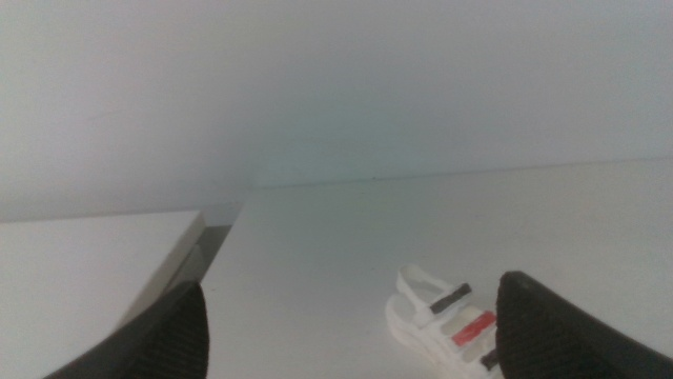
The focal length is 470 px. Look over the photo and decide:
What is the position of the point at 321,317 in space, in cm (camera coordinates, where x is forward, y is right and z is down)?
(41.6, -1.8, 11.0)

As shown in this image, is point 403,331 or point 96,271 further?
point 96,271

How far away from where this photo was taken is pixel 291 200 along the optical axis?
647 millimetres

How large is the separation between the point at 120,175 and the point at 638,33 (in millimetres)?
694

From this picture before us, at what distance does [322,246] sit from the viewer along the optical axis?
20.66 inches

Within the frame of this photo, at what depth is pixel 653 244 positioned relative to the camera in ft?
1.461

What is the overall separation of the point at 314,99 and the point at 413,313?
0.320 meters

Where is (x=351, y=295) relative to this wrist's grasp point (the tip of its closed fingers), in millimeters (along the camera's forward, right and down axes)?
(321, 6, 67)

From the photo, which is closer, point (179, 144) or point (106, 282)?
point (106, 282)

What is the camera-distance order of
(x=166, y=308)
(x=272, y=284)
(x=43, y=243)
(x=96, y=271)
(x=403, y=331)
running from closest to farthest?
(x=166, y=308), (x=403, y=331), (x=272, y=284), (x=96, y=271), (x=43, y=243)

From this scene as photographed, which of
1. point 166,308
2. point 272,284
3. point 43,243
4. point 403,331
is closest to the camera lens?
point 166,308

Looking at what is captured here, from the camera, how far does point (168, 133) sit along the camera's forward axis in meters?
0.647

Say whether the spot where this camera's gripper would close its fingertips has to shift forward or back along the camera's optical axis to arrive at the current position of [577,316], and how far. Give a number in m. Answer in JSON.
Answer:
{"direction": "back", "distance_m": 0.027}

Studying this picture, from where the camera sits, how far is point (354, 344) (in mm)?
380

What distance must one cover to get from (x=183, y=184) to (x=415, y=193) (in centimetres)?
33.1

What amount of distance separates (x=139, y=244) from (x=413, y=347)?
1.253 feet

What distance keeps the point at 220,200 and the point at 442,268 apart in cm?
36.8

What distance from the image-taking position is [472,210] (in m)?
0.552

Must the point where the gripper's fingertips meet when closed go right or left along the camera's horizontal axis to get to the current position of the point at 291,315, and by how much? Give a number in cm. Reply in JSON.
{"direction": "left", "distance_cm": 4.8}

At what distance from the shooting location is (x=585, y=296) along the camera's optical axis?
395mm

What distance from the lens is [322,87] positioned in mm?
605

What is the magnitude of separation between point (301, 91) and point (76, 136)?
0.321 m

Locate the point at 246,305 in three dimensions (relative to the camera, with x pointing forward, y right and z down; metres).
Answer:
(0.448, -0.089, 0.107)

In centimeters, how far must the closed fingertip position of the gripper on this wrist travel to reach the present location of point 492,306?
31.3

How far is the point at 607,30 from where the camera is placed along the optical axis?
55.9cm

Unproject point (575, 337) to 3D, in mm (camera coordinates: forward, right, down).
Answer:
(85, 41, 26)

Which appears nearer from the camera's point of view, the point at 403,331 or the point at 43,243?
the point at 403,331
